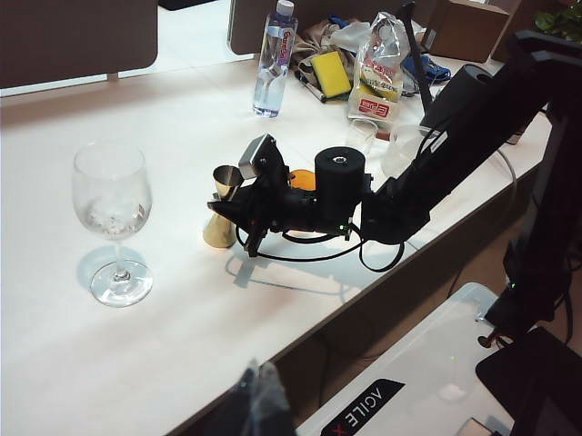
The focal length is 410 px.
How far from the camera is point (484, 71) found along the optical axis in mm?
953

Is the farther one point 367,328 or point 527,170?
point 367,328

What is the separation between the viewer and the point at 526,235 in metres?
0.519

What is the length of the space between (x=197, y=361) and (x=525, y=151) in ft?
3.253

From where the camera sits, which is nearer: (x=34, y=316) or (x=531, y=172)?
(x=34, y=316)

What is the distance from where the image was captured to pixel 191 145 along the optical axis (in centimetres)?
79.7

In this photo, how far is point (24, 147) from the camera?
692 millimetres

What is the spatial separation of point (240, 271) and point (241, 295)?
0.043 meters

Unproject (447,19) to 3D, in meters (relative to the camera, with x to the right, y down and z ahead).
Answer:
(0.503, -0.674, 1.400)

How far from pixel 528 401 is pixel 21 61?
975 millimetres

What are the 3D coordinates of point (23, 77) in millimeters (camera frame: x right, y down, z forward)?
(-506, -260, 759)

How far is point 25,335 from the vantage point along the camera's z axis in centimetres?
47.2

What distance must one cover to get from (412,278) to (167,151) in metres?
1.206

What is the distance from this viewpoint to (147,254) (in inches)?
23.22

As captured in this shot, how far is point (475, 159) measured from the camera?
1.425ft

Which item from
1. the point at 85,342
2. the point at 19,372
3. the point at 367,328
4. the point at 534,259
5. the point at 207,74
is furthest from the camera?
the point at 367,328

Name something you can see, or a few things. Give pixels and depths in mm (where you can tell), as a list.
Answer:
- yellow pack (333, 73): 1035 mm
- water bottle (273, 59)
- jigger (221, 232): 617 mm

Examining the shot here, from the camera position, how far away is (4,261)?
0.533 metres
